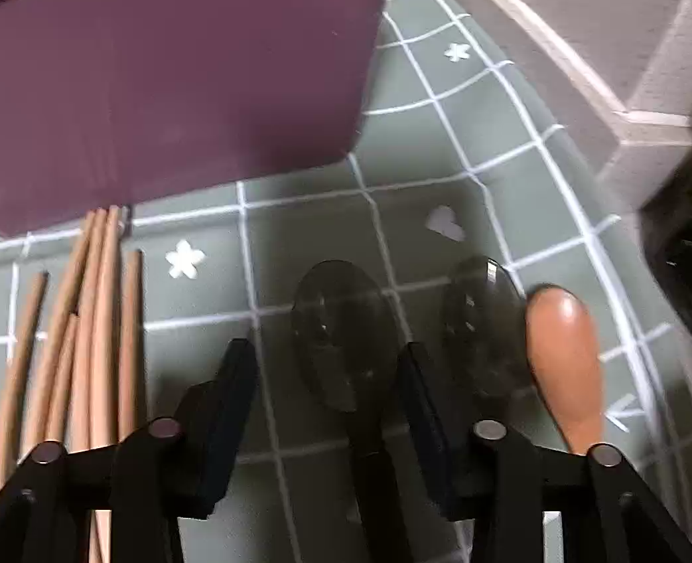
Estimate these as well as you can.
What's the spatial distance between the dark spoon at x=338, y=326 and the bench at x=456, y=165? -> I'd say 90 millimetres.
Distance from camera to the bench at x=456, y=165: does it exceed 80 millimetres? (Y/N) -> Y
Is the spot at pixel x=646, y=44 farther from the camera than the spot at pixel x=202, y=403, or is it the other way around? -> Farther: the spot at pixel x=646, y=44
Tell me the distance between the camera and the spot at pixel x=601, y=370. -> 129 millimetres, roughly.
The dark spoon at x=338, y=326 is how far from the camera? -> 133 millimetres from the camera.
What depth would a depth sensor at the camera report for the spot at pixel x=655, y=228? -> It's 161 millimetres away.
